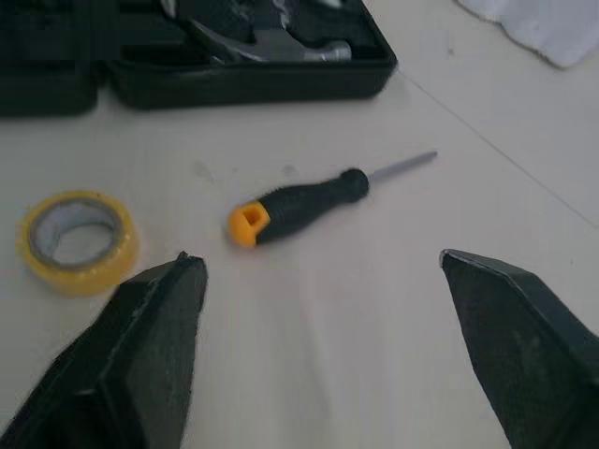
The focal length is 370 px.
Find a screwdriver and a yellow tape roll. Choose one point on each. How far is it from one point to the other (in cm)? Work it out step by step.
Screwdriver: pixel (269, 219), depth ≈ 19.4 cm
Yellow tape roll: pixel (67, 210), depth ≈ 17.9 cm
Difference across the image ≈ 9.8 cm
Depth difference = 19.4 − 17.9 = 1.5 cm
Straight-line distance = √(difference across the image² + depth difference²) = √(9.8² + 1.5²) = 9.9 cm
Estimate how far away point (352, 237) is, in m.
0.221
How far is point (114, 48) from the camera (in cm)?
22.4
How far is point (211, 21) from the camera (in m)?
0.259
